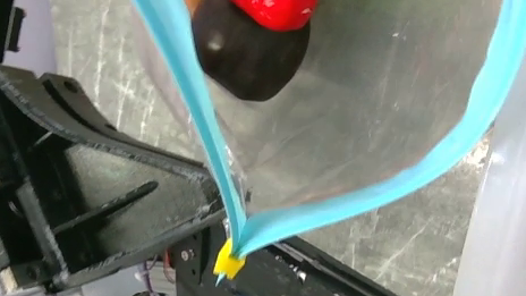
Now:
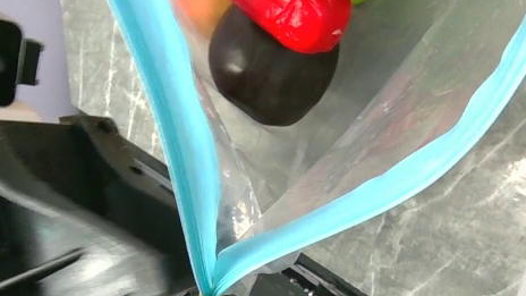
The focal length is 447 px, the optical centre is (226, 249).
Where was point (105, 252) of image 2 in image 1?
moved
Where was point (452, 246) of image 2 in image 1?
[425, 213]
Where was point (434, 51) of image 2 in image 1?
[404, 29]
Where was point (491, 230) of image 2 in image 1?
[459, 195]
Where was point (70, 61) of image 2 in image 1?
[59, 55]
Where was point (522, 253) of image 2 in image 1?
hidden
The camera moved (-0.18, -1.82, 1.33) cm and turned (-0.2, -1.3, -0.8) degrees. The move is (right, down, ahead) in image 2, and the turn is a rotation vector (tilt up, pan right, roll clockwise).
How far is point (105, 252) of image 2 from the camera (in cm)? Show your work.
In image 1: it moved, so can't triangulate
Depth by eye ≈ 14.6 cm
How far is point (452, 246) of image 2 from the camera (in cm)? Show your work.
In image 1: (425, 213)
Lens distortion: small
With the camera's turn undone = (425, 213) rotated by (0.2, 1.3, 0.8) degrees = (438, 214)
Disparity in y = 214 - 246 = -32 px
Pixels from centre = 214 - 249 = -35 px
Depth = (focal length × move down - pixels from centre × move ahead) / disparity = (447 × (-1.82) - (-35) × 1.33) / (-32) = (-813.54 - (-46.55)) / (-32) = -766.99 / (-32) = 24.0 cm
